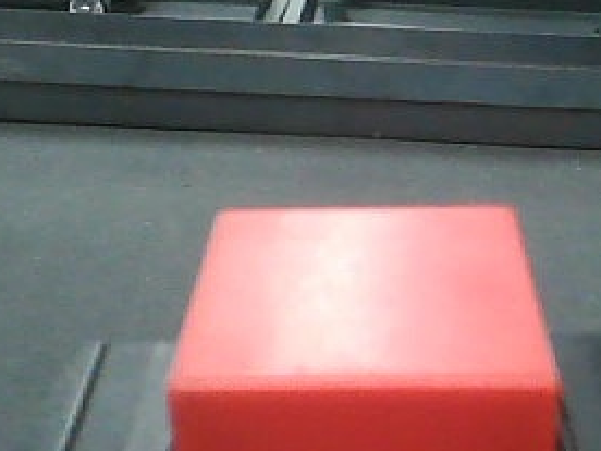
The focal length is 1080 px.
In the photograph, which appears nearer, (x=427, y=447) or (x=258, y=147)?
(x=427, y=447)

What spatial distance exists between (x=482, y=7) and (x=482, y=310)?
71.43 inches

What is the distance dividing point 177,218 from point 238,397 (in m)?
0.754

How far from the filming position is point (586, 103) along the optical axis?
0.971 metres

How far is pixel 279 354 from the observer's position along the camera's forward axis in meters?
0.089

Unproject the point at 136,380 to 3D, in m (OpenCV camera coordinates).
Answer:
(-0.015, 0.014, 0.100)

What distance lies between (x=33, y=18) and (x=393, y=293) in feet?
3.830

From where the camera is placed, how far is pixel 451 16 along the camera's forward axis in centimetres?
178.8

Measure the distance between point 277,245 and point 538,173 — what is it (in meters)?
0.856

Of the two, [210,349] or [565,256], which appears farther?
[565,256]

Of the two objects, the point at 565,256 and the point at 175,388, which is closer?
the point at 175,388

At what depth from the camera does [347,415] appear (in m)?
0.087

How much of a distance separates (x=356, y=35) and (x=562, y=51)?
231 millimetres

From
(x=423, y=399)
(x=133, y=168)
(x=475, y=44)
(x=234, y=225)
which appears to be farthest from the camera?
(x=475, y=44)

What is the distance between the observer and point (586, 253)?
31.08 inches

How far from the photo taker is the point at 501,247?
0.344 feet

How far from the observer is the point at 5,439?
1.905 ft

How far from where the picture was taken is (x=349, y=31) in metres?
1.161

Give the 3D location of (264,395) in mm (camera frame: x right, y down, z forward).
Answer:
(-3, 13, 86)

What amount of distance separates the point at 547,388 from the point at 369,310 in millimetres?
17

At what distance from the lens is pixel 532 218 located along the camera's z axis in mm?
847

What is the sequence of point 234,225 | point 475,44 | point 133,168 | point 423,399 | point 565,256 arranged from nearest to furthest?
point 423,399 < point 234,225 < point 565,256 < point 133,168 < point 475,44

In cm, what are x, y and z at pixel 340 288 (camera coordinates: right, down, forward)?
(0.4, 0.6, 9.8)
